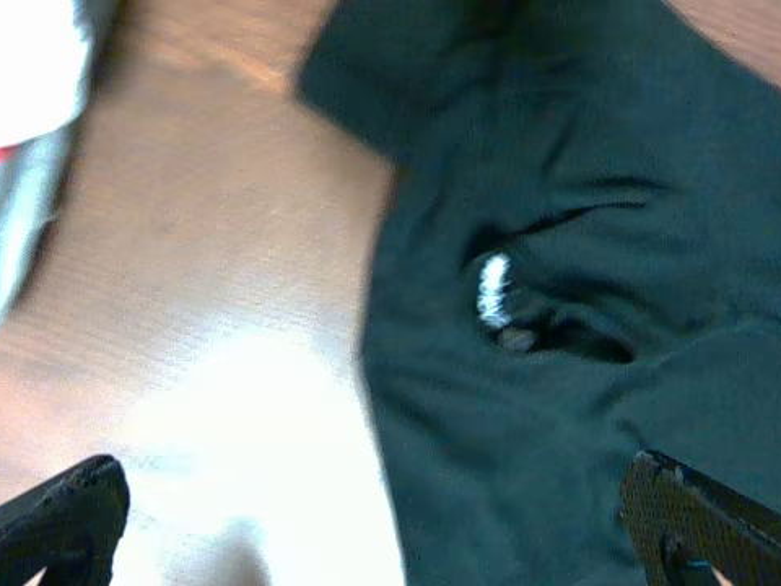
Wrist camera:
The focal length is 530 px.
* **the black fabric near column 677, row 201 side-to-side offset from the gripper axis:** 17.4 cm to the right
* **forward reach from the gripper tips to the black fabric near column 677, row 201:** 22.7 cm
